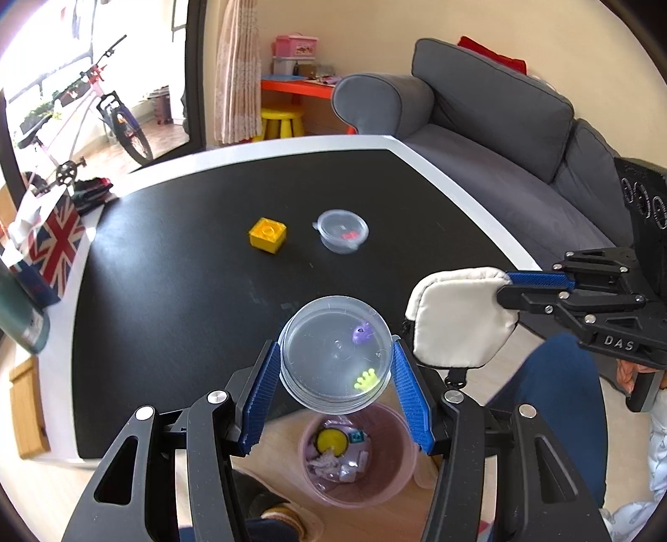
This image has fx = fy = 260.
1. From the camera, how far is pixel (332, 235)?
30.5 centimetres
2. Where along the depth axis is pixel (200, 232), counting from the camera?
31.1 centimetres
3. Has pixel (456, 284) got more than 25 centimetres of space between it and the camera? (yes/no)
no
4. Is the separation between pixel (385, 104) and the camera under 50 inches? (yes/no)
yes
